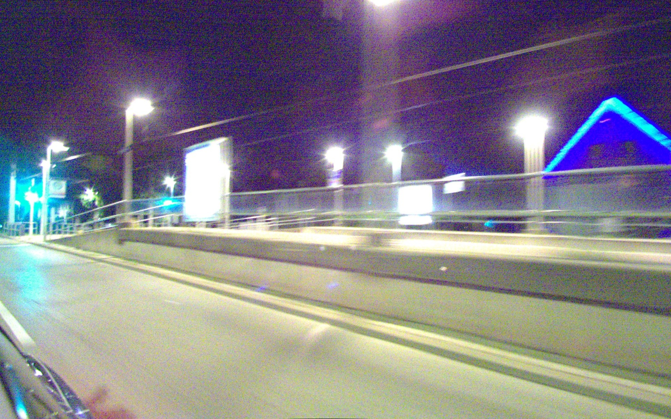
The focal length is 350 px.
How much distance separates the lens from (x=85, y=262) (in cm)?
1066

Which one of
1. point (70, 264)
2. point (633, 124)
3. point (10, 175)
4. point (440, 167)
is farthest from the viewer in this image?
point (440, 167)

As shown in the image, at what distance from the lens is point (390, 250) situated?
185 inches

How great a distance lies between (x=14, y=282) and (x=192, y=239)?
3680mm

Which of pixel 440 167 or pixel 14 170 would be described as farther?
pixel 440 167

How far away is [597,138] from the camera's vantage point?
2944cm

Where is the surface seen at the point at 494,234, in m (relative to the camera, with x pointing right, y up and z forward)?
(5.71, -0.88, 12.14)

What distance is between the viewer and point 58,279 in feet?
25.4

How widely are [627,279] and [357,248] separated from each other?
2984 millimetres

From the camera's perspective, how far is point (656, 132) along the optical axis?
88.6 feet

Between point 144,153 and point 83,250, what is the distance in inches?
1576

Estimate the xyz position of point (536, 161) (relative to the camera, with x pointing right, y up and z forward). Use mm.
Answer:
(8154, 1806, 13758)

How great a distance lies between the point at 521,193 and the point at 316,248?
40114mm

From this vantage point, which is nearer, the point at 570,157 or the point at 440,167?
the point at 570,157

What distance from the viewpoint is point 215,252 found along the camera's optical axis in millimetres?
7761

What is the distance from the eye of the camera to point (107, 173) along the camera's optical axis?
57.3 m

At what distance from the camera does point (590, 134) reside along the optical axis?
97.6 feet

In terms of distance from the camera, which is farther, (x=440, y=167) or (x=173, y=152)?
(x=173, y=152)

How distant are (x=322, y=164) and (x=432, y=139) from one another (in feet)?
137

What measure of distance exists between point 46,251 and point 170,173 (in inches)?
1481

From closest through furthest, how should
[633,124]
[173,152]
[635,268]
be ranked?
[635,268]
[633,124]
[173,152]

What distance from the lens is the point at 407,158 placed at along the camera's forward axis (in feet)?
135

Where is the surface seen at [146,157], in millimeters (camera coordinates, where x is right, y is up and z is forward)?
(-25497, 6911, 48411)
